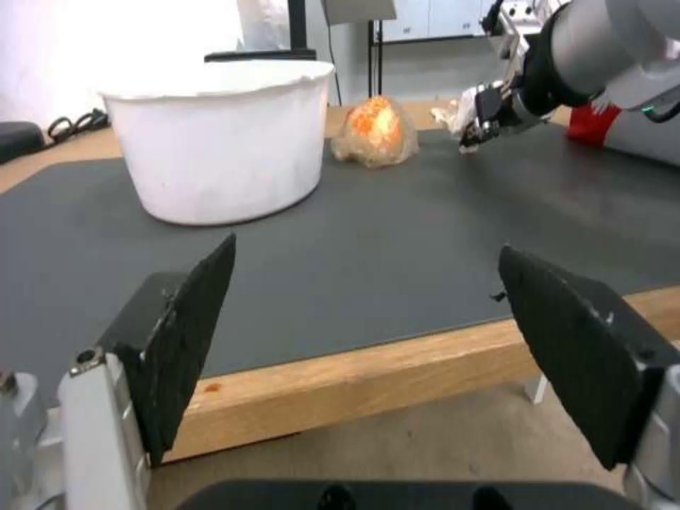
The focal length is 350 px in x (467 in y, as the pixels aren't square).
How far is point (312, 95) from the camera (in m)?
0.304
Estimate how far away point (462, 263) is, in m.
0.252
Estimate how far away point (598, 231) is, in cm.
28.0
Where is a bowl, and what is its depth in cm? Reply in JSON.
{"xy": [219, 137], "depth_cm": 26.9}
